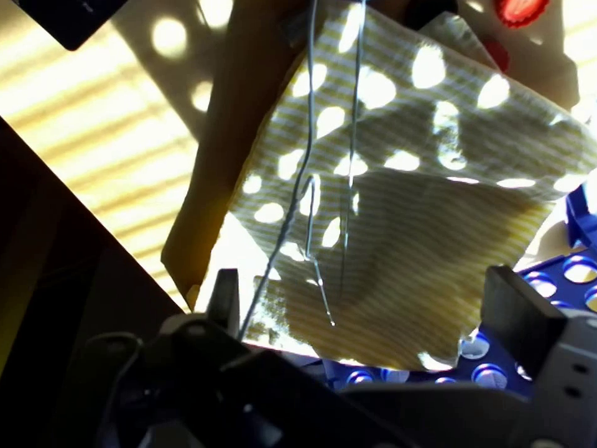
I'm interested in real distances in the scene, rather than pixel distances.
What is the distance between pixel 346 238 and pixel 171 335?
0.28 m

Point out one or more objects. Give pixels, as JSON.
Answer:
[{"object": "hanger", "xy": [310, 74]}]

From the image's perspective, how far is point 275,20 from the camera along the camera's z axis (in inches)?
11.49

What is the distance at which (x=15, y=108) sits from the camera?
309 millimetres

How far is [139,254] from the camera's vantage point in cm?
42.2

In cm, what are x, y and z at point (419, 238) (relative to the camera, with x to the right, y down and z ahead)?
(9.5, 1.1, 36.2)

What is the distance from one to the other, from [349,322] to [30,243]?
62.5cm

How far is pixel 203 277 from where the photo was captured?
0.45 meters

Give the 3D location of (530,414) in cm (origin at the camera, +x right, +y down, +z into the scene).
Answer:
(3.9, 3.2, 7.9)

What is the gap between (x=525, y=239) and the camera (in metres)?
0.34

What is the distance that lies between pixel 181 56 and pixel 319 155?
11.4 centimetres

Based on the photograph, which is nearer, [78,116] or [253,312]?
[78,116]

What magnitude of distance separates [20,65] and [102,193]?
0.11 meters

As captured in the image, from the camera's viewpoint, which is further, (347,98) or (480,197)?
(480,197)

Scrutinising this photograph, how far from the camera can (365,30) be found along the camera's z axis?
0.867 ft

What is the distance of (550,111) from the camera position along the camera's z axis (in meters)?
0.30

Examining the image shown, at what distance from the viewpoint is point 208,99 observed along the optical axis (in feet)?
1.06

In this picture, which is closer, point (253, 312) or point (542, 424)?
point (542, 424)
